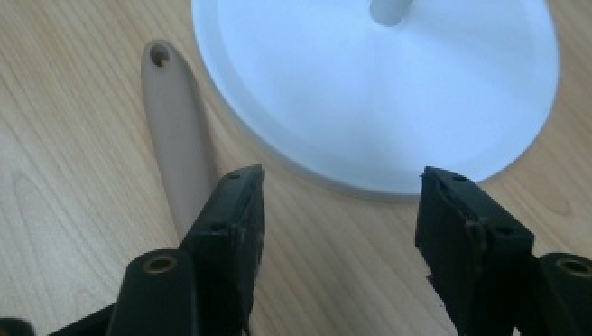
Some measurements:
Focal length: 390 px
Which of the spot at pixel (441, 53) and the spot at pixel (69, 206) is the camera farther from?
The spot at pixel (441, 53).

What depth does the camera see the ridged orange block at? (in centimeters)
Not visible.

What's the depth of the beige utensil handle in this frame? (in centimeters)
18 cm.

